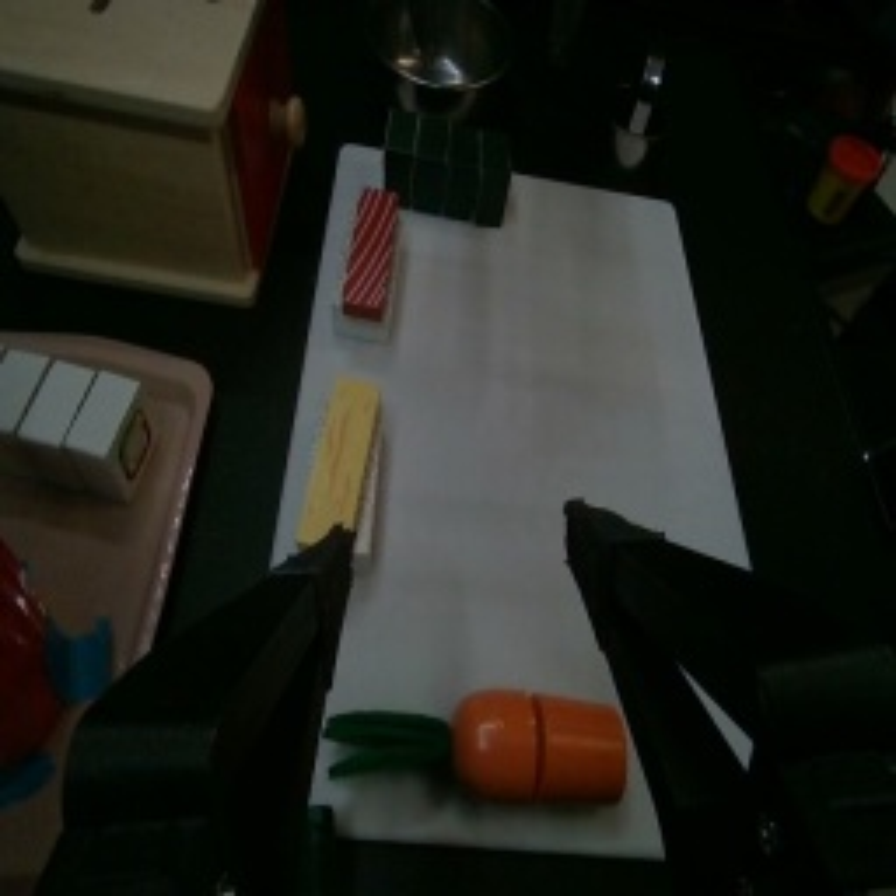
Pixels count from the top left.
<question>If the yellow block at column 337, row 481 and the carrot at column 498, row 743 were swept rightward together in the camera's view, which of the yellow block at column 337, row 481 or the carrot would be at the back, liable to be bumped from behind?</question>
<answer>the yellow block</answer>
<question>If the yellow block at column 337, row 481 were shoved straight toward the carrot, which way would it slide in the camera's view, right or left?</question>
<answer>right</answer>
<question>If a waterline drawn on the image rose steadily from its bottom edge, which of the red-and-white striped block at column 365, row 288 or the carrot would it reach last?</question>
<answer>the red-and-white striped block</answer>
